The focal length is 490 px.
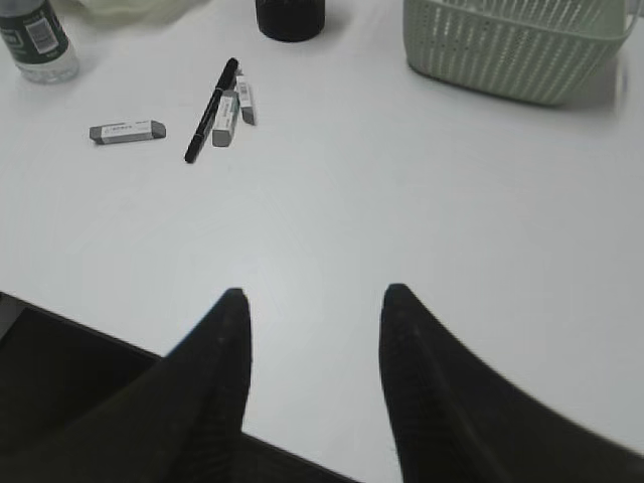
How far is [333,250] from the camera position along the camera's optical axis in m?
0.385

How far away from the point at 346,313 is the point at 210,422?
0.922 ft

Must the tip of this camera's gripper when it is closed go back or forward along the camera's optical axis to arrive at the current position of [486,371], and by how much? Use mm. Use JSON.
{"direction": "back", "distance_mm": 39}

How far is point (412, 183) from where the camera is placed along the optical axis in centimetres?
42.4

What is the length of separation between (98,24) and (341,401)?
47.1 cm

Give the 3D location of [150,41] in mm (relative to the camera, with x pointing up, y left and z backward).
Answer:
(192, 183, -525)

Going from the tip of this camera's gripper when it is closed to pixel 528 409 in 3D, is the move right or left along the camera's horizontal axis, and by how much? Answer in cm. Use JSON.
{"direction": "right", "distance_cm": 3.0}

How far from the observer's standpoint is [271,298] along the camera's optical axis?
36.2 centimetres

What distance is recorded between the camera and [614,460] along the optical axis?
58 millimetres

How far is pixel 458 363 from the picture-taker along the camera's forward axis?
84mm

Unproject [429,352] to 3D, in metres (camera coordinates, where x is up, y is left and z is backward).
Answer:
(-0.023, -0.019, -0.088)

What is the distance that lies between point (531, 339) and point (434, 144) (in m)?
0.190

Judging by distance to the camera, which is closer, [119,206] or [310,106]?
[119,206]

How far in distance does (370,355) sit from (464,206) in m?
0.153

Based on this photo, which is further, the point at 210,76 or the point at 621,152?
the point at 210,76

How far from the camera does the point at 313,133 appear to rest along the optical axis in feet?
1.495

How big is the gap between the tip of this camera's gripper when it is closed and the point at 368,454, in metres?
0.221

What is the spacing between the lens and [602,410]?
0.323 metres

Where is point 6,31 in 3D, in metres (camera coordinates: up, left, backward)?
(0.168, 0.278, -0.435)

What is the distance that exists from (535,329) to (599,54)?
24.1cm

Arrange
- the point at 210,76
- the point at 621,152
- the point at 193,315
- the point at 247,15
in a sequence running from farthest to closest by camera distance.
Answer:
1. the point at 247,15
2. the point at 210,76
3. the point at 621,152
4. the point at 193,315

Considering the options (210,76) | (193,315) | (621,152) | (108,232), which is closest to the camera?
(193,315)

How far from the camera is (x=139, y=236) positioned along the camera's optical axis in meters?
0.390

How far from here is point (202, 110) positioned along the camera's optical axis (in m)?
0.469

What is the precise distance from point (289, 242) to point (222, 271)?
0.056 m

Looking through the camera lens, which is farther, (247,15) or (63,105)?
(247,15)

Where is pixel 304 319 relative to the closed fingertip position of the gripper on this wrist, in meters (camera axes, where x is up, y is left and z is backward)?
(-0.043, 0.013, -0.232)
